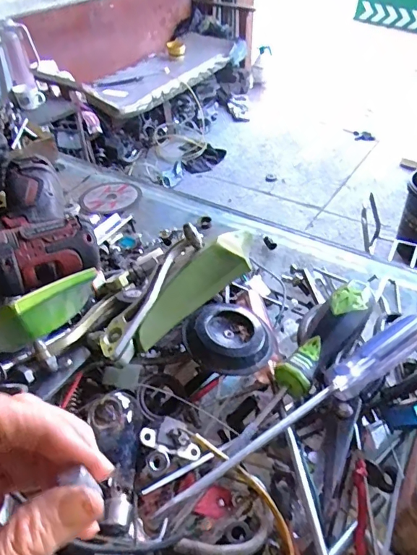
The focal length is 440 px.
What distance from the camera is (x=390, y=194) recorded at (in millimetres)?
2625

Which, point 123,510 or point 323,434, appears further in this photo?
point 323,434

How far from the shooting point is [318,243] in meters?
0.490

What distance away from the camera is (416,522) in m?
0.229

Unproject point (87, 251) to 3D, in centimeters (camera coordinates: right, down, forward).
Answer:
(-10.3, -2.2, 37.4)

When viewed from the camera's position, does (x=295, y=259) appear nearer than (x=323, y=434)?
No

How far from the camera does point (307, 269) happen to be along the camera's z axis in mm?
444

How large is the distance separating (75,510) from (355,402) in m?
0.200

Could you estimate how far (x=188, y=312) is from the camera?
344 mm

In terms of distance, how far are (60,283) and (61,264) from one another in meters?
0.058

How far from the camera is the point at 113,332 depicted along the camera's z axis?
0.321m

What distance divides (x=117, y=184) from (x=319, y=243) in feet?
0.919

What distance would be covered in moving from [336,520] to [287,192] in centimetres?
244.0

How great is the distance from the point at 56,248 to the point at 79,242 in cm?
1.9

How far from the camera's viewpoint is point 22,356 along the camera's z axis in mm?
320

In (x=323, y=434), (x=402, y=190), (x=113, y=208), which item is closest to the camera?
(x=323, y=434)

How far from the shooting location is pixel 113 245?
18.98 inches

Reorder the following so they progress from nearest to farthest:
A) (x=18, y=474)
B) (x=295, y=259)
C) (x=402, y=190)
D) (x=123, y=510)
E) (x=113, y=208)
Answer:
(x=18, y=474) → (x=123, y=510) → (x=295, y=259) → (x=113, y=208) → (x=402, y=190)

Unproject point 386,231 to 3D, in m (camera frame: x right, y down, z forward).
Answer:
(0.919, -0.238, 2.284)

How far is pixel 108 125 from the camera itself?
9.037 ft

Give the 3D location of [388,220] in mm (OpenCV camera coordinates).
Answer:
(962, -304, 2361)

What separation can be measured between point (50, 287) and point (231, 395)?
155 mm
